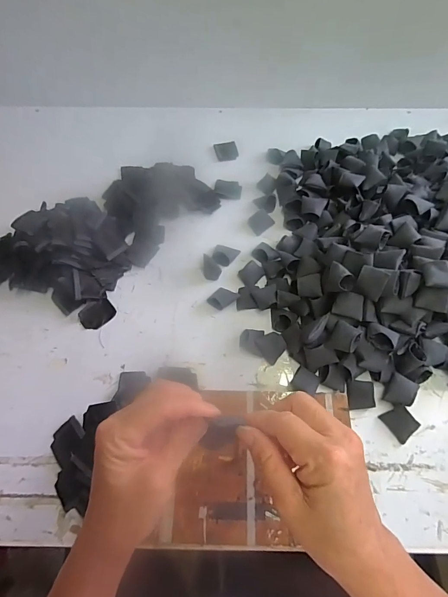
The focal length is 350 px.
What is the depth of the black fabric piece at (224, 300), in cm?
55.6
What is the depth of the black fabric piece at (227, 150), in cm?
75.6
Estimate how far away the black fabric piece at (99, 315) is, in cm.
55.6
